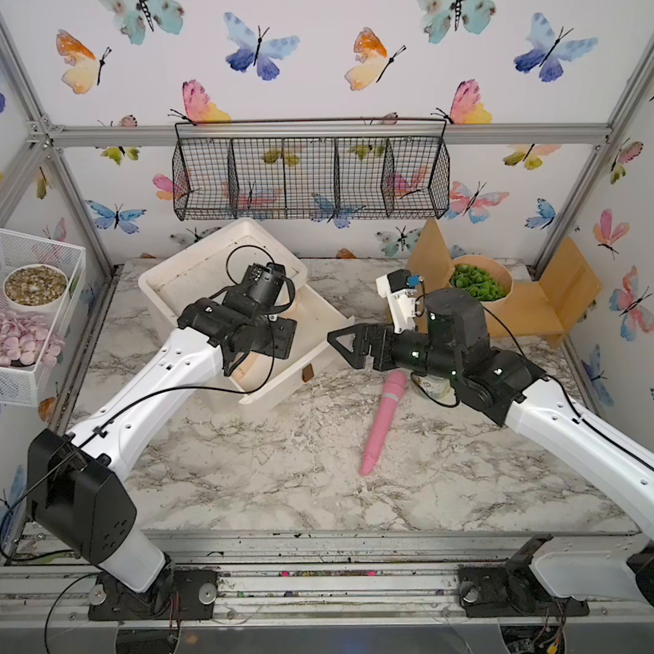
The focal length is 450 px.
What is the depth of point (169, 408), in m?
0.503
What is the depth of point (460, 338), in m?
0.563
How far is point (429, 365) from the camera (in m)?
0.620
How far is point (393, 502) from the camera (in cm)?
85.0
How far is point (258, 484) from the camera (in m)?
0.873
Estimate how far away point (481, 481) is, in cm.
87.7
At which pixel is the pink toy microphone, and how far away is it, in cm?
(396, 381), 96.2 cm
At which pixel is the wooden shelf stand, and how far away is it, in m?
(537, 303), 1.065 m
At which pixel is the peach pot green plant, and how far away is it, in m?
(484, 276), 0.941 m
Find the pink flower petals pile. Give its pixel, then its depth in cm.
(29, 342), 64.5 cm
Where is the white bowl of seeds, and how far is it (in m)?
(38, 288), 0.735 m
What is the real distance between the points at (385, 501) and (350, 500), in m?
0.065
